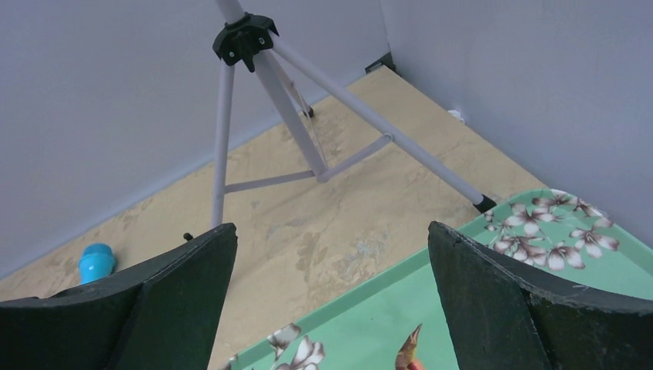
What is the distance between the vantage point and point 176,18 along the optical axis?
20.70 inches

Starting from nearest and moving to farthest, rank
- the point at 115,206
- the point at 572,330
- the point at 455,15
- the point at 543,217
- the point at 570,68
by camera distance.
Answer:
the point at 572,330
the point at 570,68
the point at 543,217
the point at 455,15
the point at 115,206

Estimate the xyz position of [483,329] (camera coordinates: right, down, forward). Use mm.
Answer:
(43, 39, 93)

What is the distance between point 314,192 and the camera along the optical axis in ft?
1.671

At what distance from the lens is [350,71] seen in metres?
0.691

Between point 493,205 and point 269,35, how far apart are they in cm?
29.6

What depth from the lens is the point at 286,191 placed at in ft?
1.747

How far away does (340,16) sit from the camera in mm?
620

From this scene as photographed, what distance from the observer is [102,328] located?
2.50 inches

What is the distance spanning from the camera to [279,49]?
1.017 ft

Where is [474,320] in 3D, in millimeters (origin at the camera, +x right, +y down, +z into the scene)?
(42, 39, 99)

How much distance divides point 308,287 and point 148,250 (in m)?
0.316

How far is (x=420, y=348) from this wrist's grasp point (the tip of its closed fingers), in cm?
22.9

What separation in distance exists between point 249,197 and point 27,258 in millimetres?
515

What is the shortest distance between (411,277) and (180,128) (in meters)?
0.506

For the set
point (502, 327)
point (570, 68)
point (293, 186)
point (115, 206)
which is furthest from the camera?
point (115, 206)

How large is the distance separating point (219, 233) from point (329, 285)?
0.293 m

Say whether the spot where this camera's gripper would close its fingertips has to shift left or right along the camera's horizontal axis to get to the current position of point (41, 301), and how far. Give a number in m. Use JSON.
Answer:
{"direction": "left", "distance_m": 0.049}

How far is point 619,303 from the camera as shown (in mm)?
62

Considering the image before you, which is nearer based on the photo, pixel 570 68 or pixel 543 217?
pixel 570 68

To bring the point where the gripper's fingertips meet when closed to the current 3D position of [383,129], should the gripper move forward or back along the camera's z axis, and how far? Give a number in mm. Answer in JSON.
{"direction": "forward", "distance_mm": 180}

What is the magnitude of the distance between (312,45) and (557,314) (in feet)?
2.114

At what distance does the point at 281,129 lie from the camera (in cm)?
64.9

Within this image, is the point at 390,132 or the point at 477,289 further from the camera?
the point at 390,132

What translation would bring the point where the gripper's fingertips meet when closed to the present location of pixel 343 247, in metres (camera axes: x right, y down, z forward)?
(0.016, 0.048, 0.279)

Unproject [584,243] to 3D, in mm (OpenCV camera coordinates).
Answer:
(250, 54, 328)

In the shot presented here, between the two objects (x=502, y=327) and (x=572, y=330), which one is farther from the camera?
(x=502, y=327)
